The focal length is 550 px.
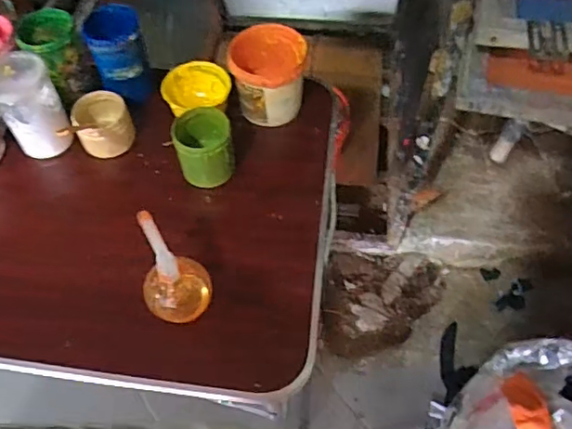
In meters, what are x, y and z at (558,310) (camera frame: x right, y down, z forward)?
(0.711, 0.251, 1.484)

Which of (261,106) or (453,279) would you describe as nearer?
(261,106)

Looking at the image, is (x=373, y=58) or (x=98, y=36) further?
(x=373, y=58)

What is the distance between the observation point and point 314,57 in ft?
6.08

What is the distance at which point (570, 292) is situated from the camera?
4.859ft

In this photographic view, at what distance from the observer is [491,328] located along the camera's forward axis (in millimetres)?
1506

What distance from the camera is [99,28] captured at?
0.87m

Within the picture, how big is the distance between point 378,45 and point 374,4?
0.422ft

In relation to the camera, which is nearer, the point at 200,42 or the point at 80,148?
the point at 80,148

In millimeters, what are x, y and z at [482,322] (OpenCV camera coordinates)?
(522, 288, 1501)

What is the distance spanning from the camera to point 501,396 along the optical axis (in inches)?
43.01

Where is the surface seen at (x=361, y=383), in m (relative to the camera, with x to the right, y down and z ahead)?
(0.190, 0.428, 1.407)

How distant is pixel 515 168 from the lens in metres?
1.55

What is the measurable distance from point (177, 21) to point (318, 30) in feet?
1.78

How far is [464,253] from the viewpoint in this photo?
5.030 ft

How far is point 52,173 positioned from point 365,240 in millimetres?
866

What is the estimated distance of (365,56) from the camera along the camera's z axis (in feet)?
5.97

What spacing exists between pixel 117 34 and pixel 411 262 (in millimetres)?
1022

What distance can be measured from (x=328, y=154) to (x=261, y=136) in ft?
0.40

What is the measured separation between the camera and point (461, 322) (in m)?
1.48

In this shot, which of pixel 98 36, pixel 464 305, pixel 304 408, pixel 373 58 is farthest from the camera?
pixel 373 58

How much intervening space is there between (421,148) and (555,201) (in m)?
0.56

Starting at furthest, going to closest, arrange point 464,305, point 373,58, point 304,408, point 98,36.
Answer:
point 373,58
point 464,305
point 304,408
point 98,36
